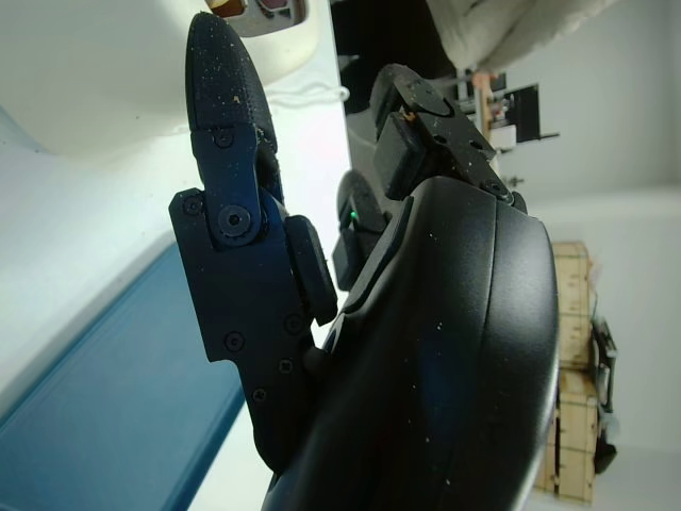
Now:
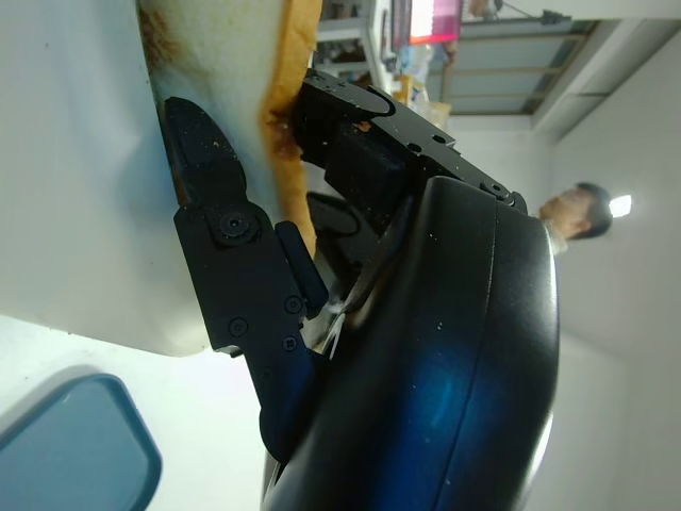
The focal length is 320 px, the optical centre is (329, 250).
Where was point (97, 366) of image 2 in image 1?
hidden
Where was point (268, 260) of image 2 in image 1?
moved
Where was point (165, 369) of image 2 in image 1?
hidden
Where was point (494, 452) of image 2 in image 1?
on the gripper
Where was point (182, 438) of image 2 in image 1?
hidden
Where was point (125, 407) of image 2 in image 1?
hidden
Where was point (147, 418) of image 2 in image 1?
hidden
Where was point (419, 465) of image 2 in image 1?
on the gripper
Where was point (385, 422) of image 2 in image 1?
on the gripper
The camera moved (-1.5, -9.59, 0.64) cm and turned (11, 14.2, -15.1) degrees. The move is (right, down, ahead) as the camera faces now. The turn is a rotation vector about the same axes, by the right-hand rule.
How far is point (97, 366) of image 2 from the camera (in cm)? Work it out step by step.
Same point in image 1: hidden, so can't triangulate
Depth ≈ 24.5 cm
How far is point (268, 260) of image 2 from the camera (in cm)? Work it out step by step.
Same point in image 1: it moved, so can't triangulate
Depth ≈ 7.7 cm
